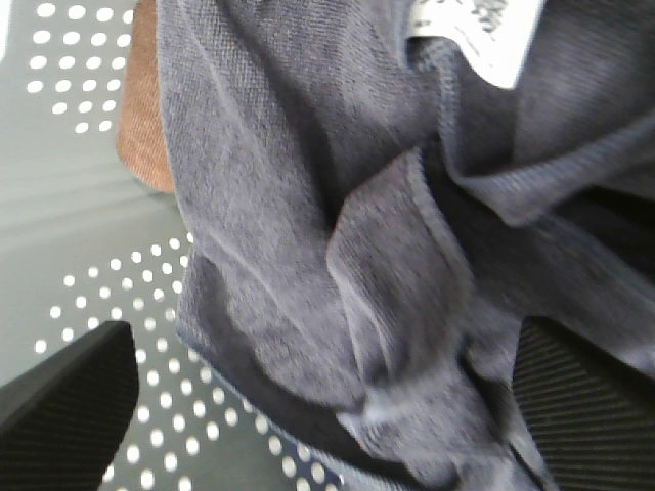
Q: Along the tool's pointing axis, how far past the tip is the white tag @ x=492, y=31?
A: 1.6 cm
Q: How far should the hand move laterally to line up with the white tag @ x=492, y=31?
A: right: 3.7 cm
